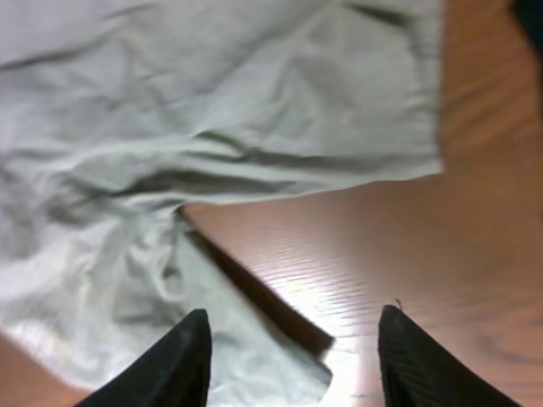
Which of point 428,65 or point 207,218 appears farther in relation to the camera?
point 207,218

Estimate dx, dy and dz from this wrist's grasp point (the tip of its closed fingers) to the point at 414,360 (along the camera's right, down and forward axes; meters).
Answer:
(0.022, -0.005, -0.027)

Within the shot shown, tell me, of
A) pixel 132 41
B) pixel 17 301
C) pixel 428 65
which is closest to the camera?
pixel 428 65

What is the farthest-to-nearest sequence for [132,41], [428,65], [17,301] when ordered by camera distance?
[17,301], [132,41], [428,65]

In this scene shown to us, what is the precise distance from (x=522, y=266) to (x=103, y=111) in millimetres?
435

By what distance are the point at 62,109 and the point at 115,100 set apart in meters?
0.06

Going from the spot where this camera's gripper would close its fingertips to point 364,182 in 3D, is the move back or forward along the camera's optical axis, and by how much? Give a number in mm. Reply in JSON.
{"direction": "forward", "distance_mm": 247}

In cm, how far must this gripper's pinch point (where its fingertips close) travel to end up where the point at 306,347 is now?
30.8

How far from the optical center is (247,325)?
388mm

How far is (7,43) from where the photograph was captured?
39.3 cm

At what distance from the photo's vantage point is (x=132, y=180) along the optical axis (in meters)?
0.39

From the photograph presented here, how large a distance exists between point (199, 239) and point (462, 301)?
0.872 feet

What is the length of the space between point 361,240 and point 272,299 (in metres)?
0.11

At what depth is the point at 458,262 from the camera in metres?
0.34

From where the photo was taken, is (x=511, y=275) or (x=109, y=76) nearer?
(x=511, y=275)

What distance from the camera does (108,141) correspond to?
0.39 metres

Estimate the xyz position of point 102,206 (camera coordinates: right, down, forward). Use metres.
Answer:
(-0.180, 0.003, 0.401)

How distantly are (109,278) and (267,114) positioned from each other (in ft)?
0.82

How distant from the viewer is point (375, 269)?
352 mm

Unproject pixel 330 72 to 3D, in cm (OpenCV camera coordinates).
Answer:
(5.5, -12.0, 33.3)

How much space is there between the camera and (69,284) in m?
0.42

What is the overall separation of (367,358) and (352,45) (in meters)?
0.30

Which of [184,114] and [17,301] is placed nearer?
[184,114]

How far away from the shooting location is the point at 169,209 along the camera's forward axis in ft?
1.27

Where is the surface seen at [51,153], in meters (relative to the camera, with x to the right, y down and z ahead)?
(-0.234, -0.054, 0.403)

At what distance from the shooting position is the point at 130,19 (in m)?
0.36

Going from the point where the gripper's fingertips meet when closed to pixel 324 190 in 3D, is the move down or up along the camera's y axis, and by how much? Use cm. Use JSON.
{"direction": "up", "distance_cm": 4.7}
